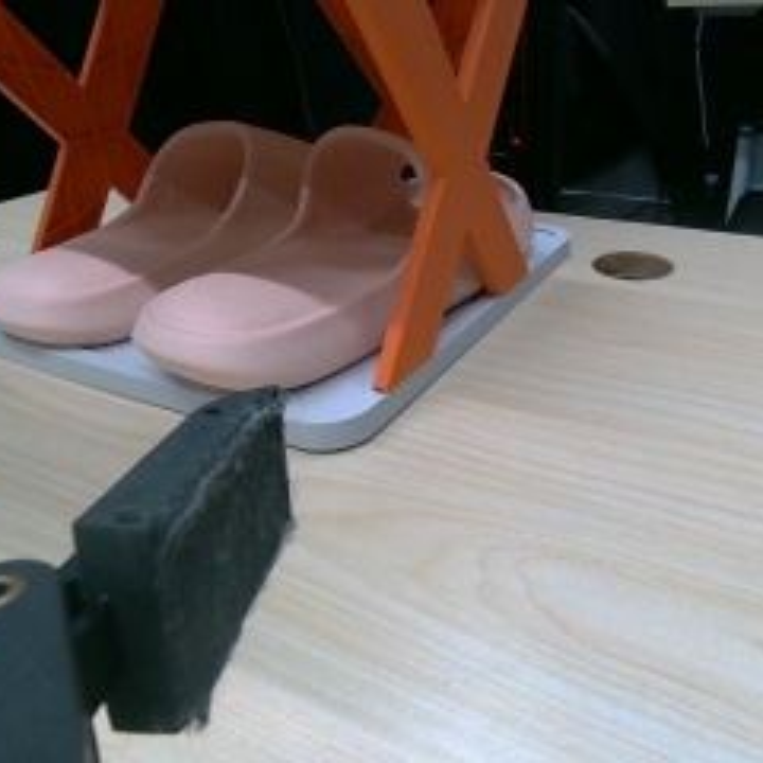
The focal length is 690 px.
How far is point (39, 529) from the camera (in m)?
0.232
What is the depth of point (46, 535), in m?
0.229
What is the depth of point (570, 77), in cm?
178.0
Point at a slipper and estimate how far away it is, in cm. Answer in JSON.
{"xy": [61, 297], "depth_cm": 31.6}
